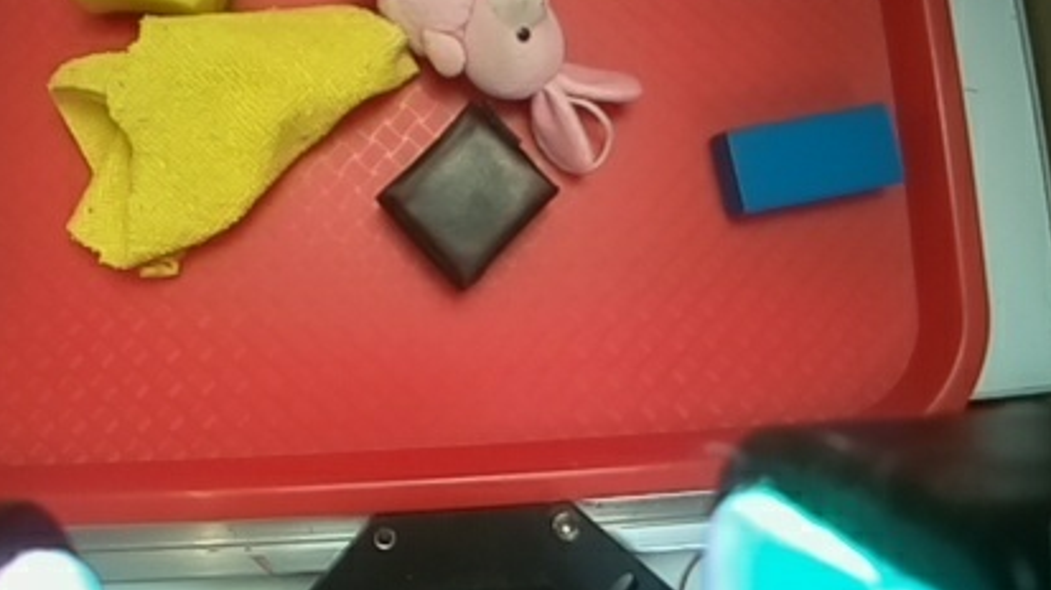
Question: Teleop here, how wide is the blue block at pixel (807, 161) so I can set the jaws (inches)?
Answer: 1 in

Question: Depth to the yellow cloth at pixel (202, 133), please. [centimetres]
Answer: 26 cm

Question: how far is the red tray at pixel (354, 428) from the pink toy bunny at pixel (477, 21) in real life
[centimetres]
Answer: 14 cm

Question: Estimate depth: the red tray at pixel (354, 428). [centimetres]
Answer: 28 cm

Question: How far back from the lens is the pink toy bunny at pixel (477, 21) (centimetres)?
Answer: 26 cm

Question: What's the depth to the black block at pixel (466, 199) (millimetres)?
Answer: 264 mm

